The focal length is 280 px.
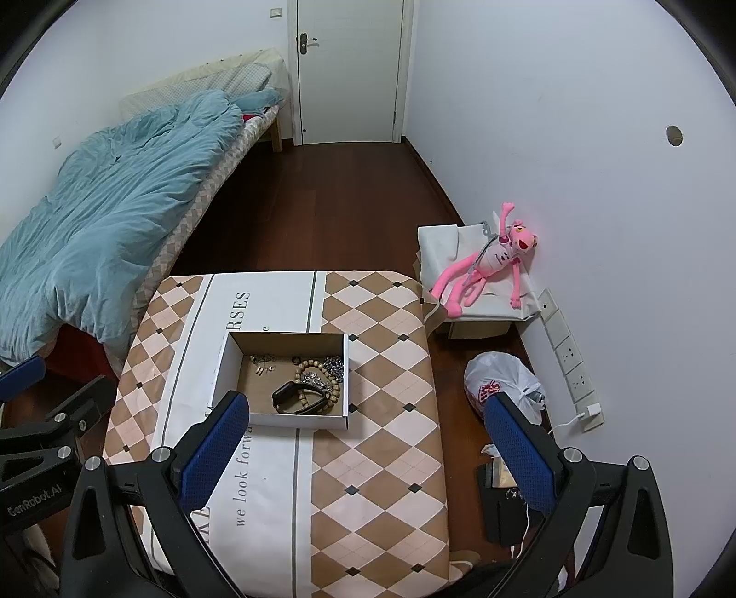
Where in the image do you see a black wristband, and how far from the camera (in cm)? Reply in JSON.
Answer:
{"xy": [297, 397], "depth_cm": 39.5}

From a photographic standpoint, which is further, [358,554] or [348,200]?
[348,200]

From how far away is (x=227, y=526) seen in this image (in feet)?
0.88

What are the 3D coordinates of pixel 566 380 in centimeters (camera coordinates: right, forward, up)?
(57.4, 64.8, -19.5)

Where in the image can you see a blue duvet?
(92,221)

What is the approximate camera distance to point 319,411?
383mm

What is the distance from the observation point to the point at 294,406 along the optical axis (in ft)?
1.26

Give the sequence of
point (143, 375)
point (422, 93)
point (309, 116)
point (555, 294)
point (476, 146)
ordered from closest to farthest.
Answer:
1. point (143, 375)
2. point (555, 294)
3. point (476, 146)
4. point (422, 93)
5. point (309, 116)

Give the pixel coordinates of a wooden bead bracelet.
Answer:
(318, 370)

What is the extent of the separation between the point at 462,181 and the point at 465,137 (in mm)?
230

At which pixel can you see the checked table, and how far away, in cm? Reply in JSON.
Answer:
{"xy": [382, 437], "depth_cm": 36.6}

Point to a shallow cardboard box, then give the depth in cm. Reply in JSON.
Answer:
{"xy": [221, 368], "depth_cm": 34.7}

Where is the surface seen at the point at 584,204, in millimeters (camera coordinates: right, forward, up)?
(555, 523, 274)

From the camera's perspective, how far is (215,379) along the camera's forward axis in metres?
0.33

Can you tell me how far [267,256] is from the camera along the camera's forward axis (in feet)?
4.02

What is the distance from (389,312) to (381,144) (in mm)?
2207

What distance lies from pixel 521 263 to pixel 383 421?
2.398 ft

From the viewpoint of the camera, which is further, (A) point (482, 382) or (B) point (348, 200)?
(B) point (348, 200)

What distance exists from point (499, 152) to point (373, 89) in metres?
1.53

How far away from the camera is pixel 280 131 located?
6.472ft

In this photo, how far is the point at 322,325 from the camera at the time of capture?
475 mm

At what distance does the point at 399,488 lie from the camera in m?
0.32

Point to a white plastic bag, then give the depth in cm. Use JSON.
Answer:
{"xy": [502, 382], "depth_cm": 71.3}
